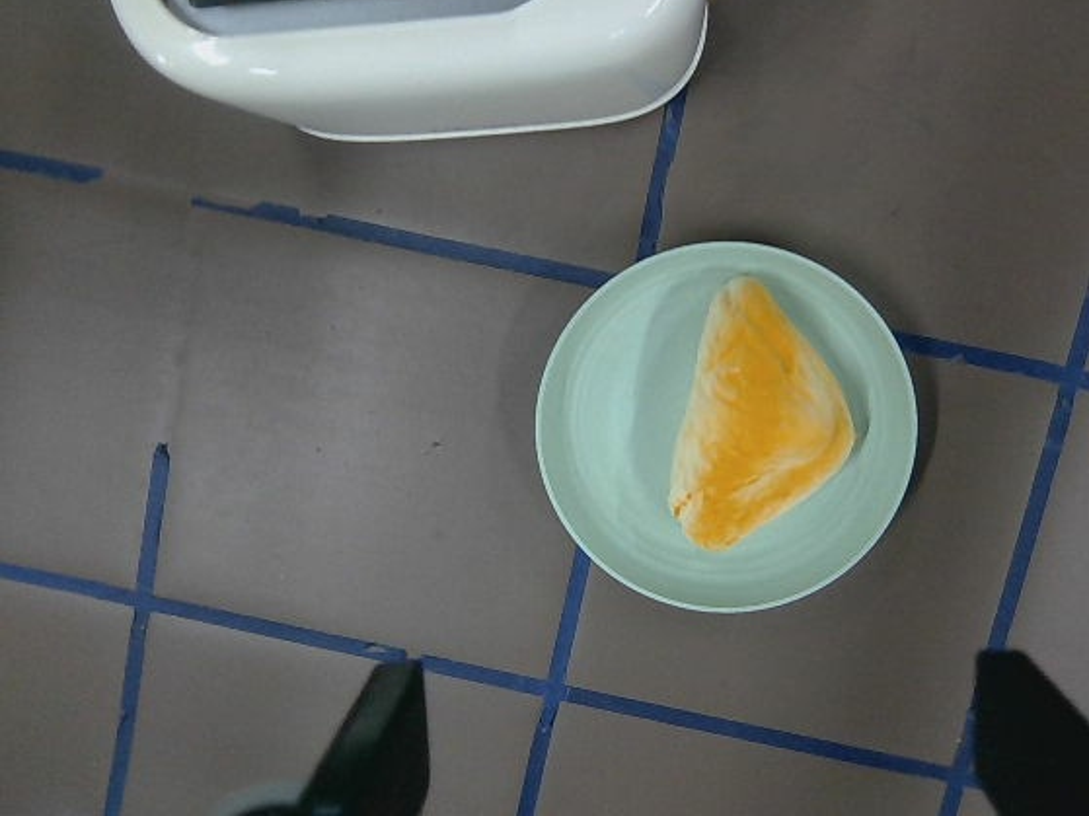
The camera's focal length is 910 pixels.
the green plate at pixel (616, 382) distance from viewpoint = 19.3 inches
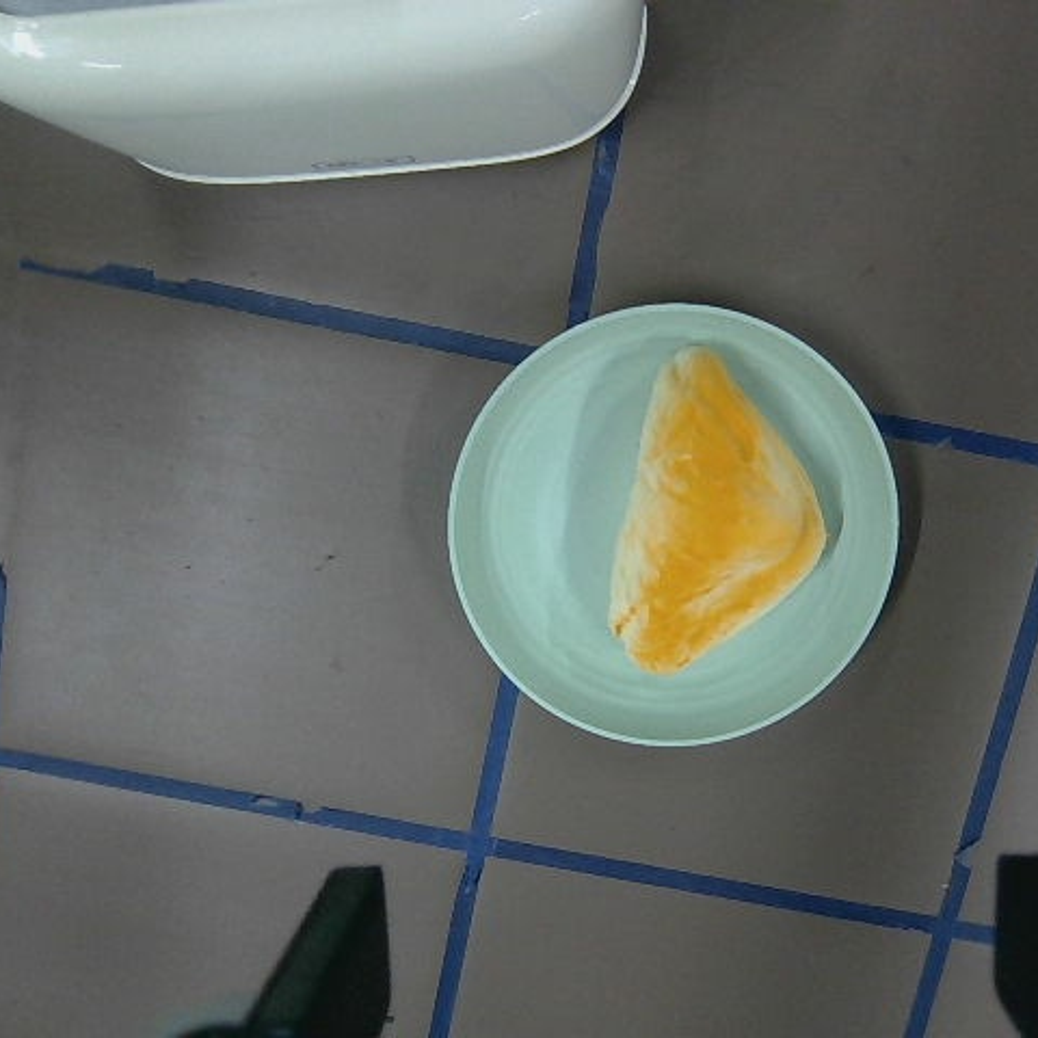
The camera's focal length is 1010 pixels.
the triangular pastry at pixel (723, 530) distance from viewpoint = 16.5 inches
